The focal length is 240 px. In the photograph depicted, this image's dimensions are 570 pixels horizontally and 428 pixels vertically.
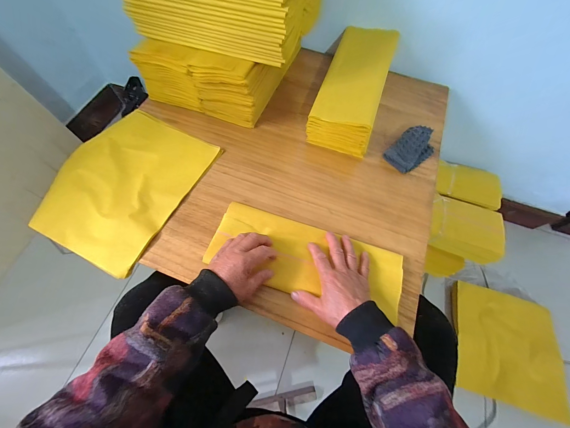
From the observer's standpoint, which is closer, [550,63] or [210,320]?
[210,320]

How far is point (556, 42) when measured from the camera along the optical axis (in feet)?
2.58

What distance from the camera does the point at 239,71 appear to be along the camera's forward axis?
0.44 m

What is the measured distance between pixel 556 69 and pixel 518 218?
0.51 metres

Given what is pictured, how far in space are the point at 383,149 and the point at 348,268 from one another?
28.5cm

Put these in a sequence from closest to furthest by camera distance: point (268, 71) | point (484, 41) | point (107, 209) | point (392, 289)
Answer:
point (392, 289)
point (107, 209)
point (268, 71)
point (484, 41)

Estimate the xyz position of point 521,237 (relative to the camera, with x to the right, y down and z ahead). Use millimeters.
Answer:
(990, 100, 1012)

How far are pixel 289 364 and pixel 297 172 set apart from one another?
1.974 feet

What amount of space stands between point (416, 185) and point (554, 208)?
0.76 meters

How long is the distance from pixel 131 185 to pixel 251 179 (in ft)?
0.75

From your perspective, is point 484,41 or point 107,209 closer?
point 107,209

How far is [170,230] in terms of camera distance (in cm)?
43.5

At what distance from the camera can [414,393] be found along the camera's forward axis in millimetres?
263

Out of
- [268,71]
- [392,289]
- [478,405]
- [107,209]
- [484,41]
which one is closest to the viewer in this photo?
[392,289]

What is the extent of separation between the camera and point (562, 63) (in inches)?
30.50

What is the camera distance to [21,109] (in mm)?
782

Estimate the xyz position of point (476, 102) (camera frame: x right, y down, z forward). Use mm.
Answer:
(791, -461, 999)

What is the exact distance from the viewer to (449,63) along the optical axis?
1.04m

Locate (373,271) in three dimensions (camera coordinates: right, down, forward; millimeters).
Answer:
(149, 97, 407)

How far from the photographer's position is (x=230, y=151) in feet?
1.68

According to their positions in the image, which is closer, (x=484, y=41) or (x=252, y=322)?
(x=252, y=322)

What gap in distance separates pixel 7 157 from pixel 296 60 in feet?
3.15

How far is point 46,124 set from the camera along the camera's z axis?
860 millimetres
